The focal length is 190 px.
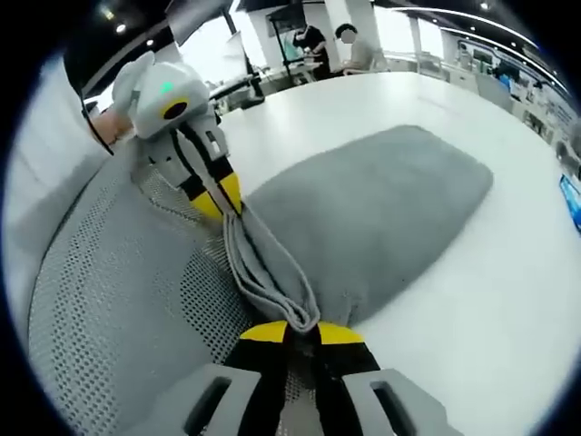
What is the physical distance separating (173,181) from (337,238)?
172mm

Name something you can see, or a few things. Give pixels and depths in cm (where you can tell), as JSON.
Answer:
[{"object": "white desk", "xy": [490, 308]}, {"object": "grey towel", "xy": [372, 218], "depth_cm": 16.0}]

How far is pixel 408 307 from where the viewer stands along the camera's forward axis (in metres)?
0.12

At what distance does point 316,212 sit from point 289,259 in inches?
2.32

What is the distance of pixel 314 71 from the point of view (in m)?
1.71

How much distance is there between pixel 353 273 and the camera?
0.434ft

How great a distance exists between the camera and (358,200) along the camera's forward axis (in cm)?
18.1

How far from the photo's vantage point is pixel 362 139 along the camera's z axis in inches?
10.36

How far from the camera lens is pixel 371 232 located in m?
0.15

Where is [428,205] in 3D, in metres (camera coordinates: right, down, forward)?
(0.134, -0.025, 0.163)

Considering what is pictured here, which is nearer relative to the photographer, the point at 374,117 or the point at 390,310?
the point at 390,310

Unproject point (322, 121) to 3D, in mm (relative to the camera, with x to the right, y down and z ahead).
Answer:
(51, -223, 345)

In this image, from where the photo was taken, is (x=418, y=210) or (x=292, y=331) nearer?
(x=292, y=331)

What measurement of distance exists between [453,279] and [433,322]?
0.141 feet

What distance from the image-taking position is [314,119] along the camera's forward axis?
0.36 meters

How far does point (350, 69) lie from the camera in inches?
57.20

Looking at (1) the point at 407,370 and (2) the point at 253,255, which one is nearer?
(1) the point at 407,370

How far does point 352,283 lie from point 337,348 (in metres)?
0.06
